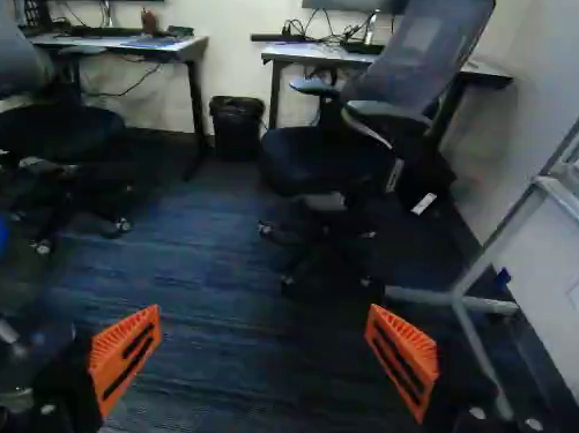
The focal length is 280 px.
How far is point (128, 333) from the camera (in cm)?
14.9
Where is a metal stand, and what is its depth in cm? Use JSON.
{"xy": [496, 239], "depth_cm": 90.2}
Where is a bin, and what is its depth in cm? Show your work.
Location: (237, 127)
Endpoints: (214, 128), (260, 128)
Span in the image = 260 − 214 = 46 px
Physical span ≈ 33.0 cm
Distance = focal length × physical span ÷ span in the image = 280 × 33.0 ÷ 46 = 200.9 cm
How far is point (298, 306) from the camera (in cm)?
118.4
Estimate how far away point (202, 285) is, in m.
1.247
